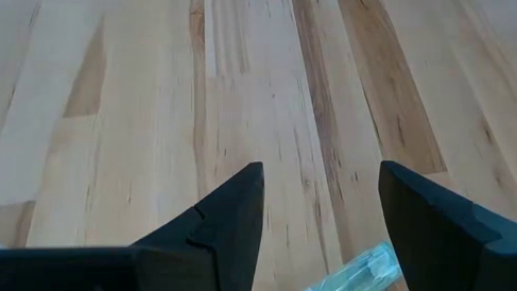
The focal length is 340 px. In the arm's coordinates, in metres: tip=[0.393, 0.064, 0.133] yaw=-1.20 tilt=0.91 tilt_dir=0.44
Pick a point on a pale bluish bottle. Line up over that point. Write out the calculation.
Pale bluish bottle: at (349, 287)
Going straight down, the gripper lands at: (329, 252)
Offset right in the image: about 0.012 m
Offset up in the image: about -0.022 m
Image right, in the arm's axes = (cos(yaw), sin(yaw)) = (cos(-1.20), sin(-1.20)) = (0.362, -0.932)
Image up, in the arm's axes = (-sin(yaw), cos(yaw)) = (0.932, 0.362)
Move = offset right * image right + offset up * image up = 0.012 * (0.362, -0.932) + (-0.022) * (0.932, 0.362) = (-0.016, -0.019) m
New position = tip + move = (0.393, 0.064) + (-0.016, -0.019) = (0.377, 0.045) m
Distance to move = sqrt((-0.016)^2 + (-0.019)^2) = 0.025 m
Lined up before moving (within 0.02 m)? 0.025 >= 0.02, so no
